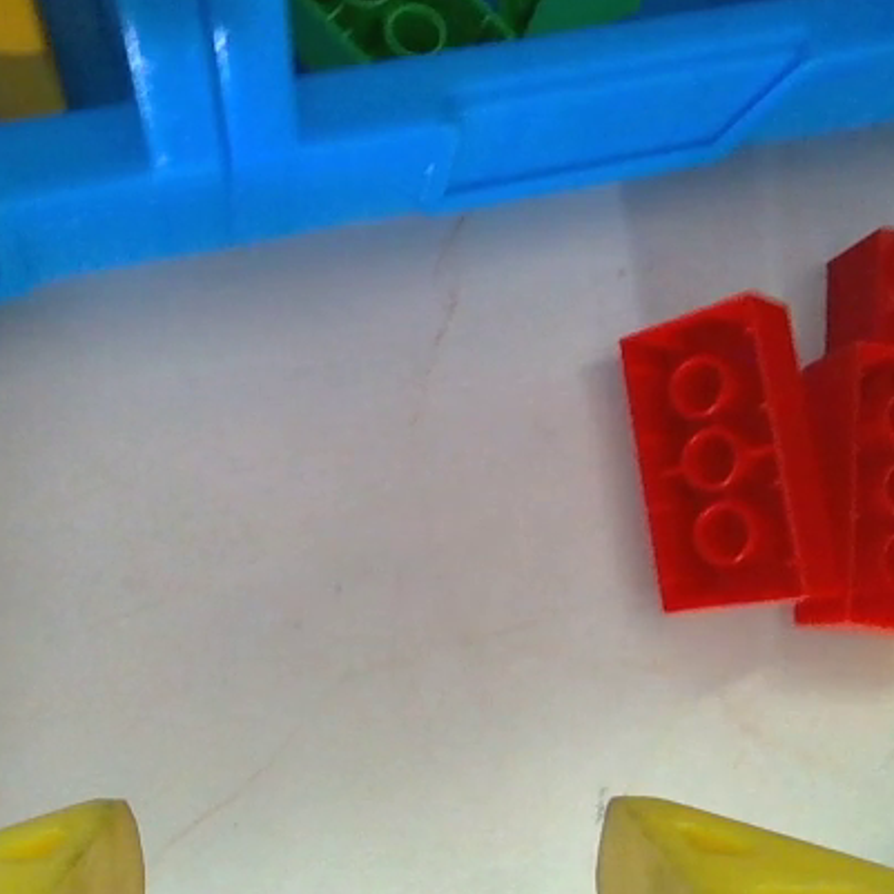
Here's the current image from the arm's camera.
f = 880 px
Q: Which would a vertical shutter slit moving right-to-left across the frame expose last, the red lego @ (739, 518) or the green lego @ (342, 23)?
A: the green lego
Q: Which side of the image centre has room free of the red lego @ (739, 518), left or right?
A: left
